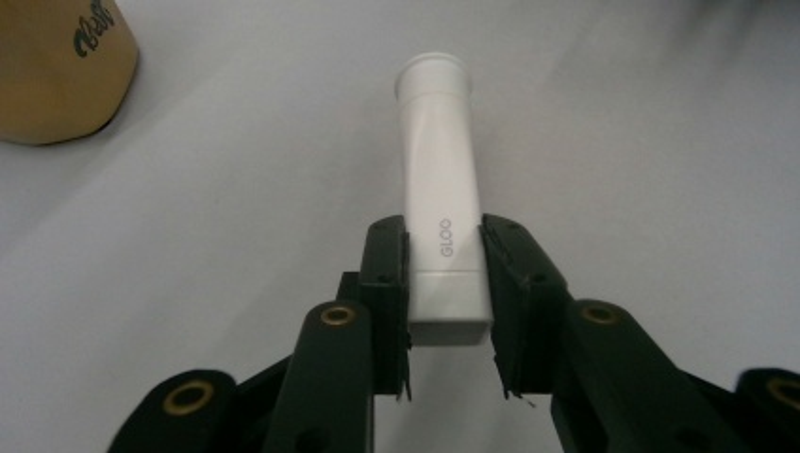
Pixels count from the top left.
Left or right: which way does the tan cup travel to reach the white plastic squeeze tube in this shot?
right
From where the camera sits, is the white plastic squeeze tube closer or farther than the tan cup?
closer
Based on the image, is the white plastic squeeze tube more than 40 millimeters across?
nope
